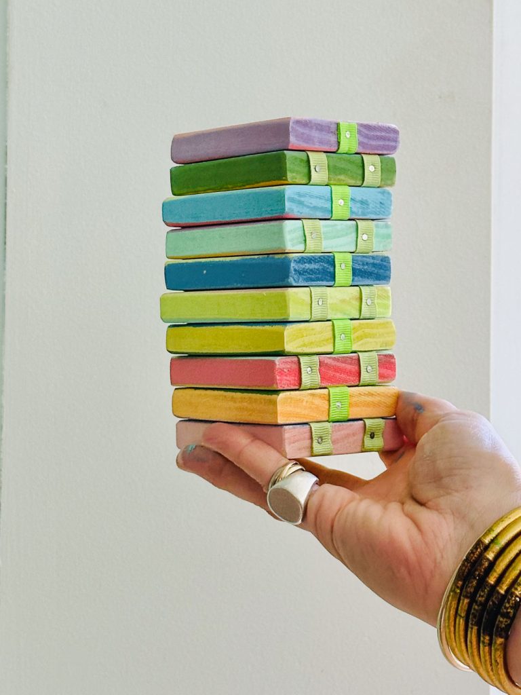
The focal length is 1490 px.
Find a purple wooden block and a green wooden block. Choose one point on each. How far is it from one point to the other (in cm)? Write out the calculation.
Purple wooden block: at (278, 138), depth: about 46.9 cm
Green wooden block: at (268, 238), depth: about 47.1 cm
Offset across the image: about 3.2 cm
Depth offset = 47.1 - 46.9 = 0.2 cm
Straight-line distance = sqrt(offset across the image^2 + depth offset^2) = sqrt(3.2^2 + 0.2^2) = 3.2 cm
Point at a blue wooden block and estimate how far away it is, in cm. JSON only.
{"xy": [273, 204], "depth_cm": 46.9}
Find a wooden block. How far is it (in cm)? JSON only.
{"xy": [266, 305], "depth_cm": 47.2}
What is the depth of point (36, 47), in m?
0.562
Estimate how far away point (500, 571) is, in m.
0.423
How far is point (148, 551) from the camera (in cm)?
58.3
